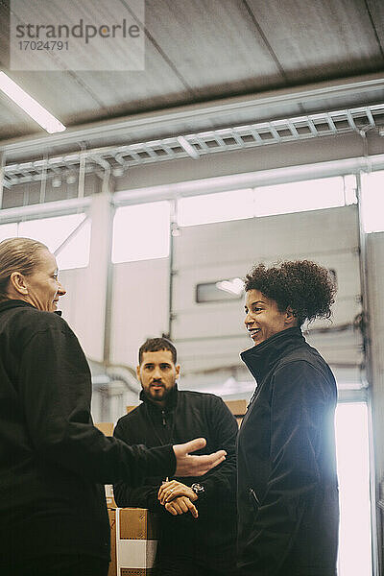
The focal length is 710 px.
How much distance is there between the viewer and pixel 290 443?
1810 millimetres

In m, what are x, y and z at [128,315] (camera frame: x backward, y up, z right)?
(-4.39, -0.17, -0.39)

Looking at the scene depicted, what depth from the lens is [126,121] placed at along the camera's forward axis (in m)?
4.61

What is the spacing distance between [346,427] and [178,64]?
226 centimetres

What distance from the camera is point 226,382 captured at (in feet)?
13.4

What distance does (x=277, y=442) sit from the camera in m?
1.84

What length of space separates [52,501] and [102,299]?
307 cm

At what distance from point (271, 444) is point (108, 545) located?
21.6 inches

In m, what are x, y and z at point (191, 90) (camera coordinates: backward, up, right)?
(-4.39, 1.22, 0.00)

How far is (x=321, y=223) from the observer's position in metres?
4.16

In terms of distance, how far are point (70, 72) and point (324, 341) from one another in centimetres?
217

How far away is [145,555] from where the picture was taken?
9.70ft

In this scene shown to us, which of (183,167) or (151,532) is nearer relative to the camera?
(151,532)

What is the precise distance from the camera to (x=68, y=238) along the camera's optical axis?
469 centimetres

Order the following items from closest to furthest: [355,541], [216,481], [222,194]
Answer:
[216,481]
[355,541]
[222,194]

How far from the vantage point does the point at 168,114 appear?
14.8 ft

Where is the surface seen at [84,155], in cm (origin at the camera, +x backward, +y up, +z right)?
(-479, 90, -72)

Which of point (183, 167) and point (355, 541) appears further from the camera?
point (183, 167)

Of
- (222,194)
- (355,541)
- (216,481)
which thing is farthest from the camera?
(222,194)

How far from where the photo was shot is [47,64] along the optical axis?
13.6 feet

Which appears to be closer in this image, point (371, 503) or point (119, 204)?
point (371, 503)

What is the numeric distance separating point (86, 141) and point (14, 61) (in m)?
0.79

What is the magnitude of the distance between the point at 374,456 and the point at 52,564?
101 inches
